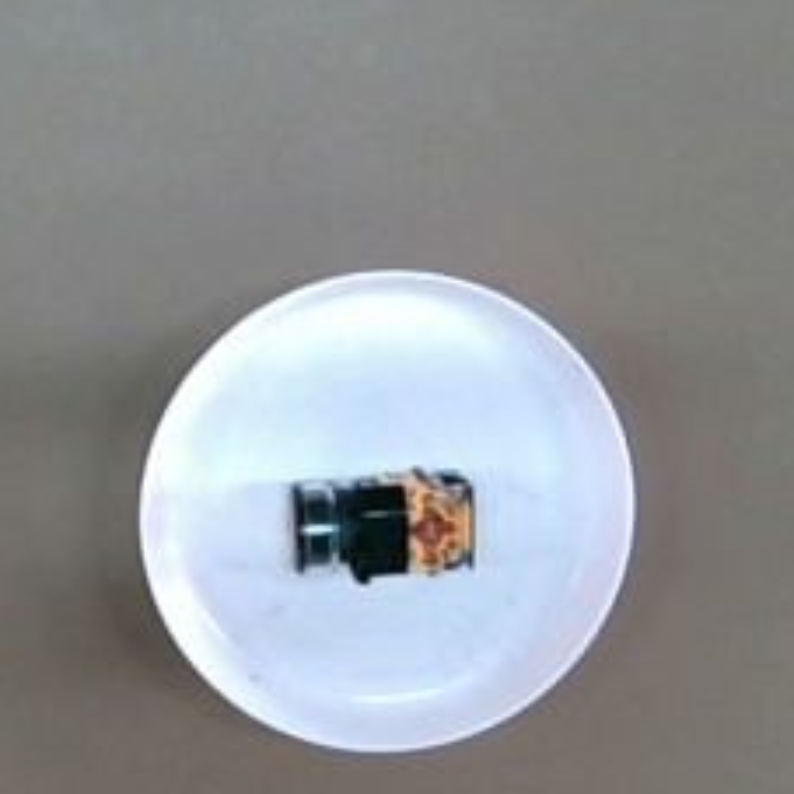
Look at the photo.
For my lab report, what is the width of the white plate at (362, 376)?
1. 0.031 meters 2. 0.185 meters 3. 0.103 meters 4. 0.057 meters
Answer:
2
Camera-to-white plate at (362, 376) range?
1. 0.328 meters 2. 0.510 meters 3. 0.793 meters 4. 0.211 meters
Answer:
2
